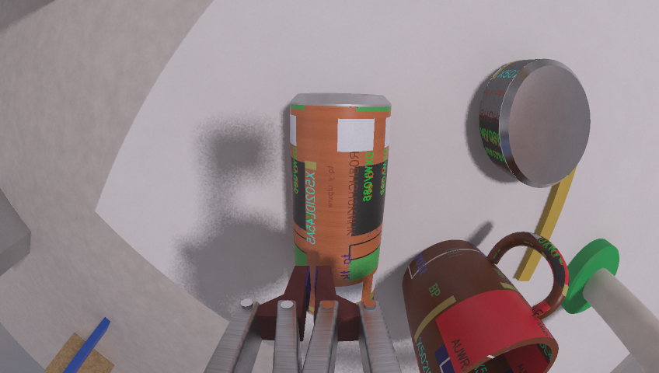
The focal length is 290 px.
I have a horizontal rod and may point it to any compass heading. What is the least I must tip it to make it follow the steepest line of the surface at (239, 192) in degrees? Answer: 0
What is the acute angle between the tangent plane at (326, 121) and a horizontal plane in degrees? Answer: 15
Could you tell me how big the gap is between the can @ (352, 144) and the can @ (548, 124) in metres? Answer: 0.066
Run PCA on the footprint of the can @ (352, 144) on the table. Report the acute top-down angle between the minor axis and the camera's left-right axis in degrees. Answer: 1
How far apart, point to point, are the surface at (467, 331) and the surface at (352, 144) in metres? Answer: 0.110
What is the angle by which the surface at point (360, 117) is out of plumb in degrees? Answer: 73
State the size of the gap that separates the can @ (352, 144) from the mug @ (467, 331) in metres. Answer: 0.026
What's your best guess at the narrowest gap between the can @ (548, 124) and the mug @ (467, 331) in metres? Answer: 0.030
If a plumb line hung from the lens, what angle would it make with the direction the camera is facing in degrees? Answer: 20
